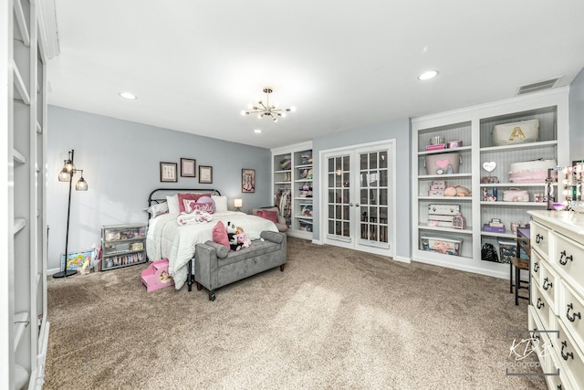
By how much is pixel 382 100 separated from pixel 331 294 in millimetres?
2535

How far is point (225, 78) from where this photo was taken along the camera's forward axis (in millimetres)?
2439

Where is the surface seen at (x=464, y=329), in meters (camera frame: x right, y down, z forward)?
(1.48, 1.14, 1.97)

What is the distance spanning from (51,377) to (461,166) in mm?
5075

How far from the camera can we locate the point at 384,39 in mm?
1848

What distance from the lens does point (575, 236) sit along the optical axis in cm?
99

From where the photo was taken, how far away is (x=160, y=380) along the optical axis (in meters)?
1.46

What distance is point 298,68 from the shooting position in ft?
7.44

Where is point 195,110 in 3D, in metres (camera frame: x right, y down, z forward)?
(-1.44, -1.26, 3.46)

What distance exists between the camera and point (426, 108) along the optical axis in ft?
10.9

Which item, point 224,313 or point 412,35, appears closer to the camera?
point 412,35

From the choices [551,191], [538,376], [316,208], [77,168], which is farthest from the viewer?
[316,208]

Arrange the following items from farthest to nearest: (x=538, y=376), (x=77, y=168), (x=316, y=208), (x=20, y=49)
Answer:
(x=316, y=208), (x=77, y=168), (x=538, y=376), (x=20, y=49)

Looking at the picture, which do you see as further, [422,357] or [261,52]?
[261,52]

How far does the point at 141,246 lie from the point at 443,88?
15.9 ft

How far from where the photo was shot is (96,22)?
167 cm

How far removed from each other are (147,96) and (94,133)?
1.45 meters

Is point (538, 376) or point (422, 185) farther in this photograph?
point (422, 185)

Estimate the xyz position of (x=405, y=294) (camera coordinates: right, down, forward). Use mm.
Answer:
(1291, 1130, 2621)

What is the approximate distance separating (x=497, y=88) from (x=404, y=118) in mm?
1207

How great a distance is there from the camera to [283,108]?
3.30 m

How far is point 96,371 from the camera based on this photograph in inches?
60.2

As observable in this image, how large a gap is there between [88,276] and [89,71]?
2.63 metres
